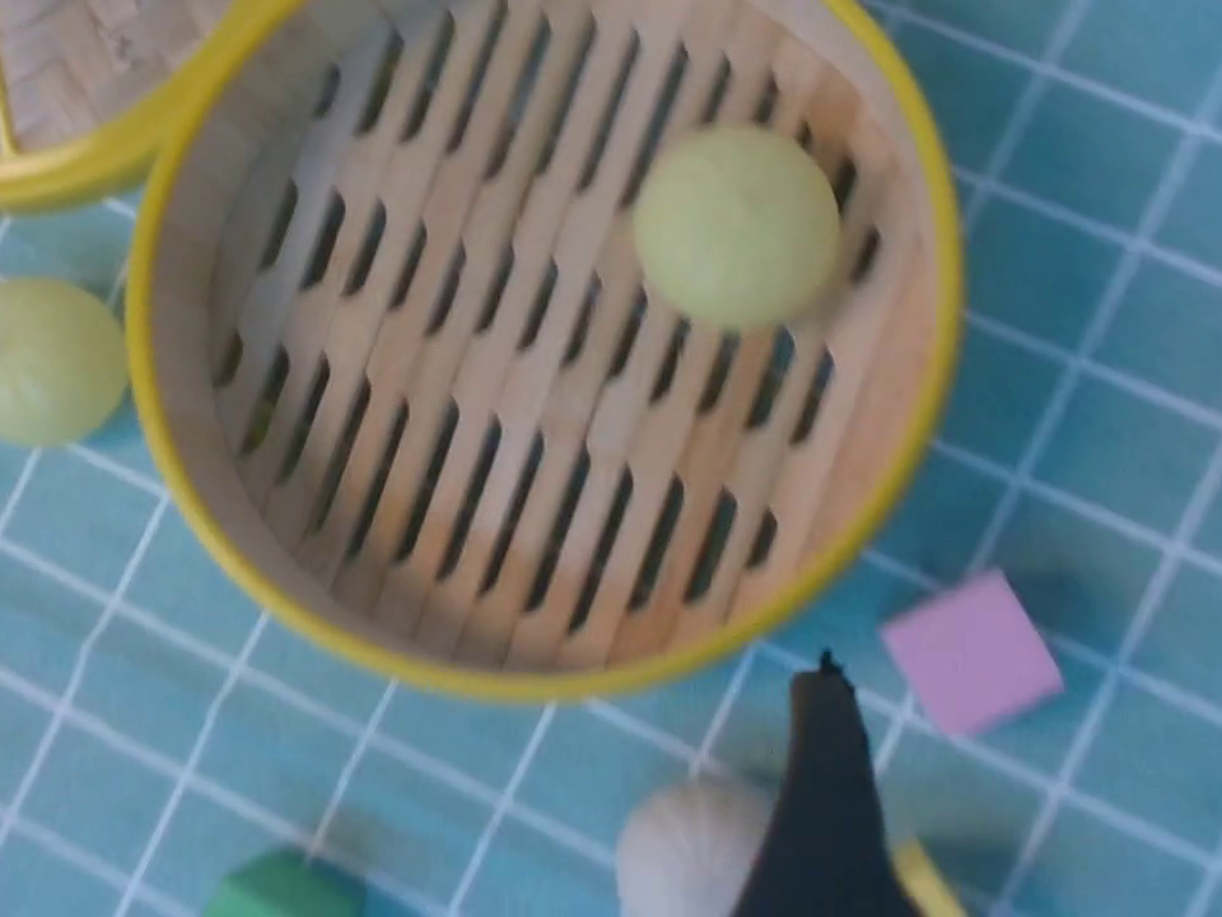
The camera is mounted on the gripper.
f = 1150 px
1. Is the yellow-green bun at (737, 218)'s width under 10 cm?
Yes
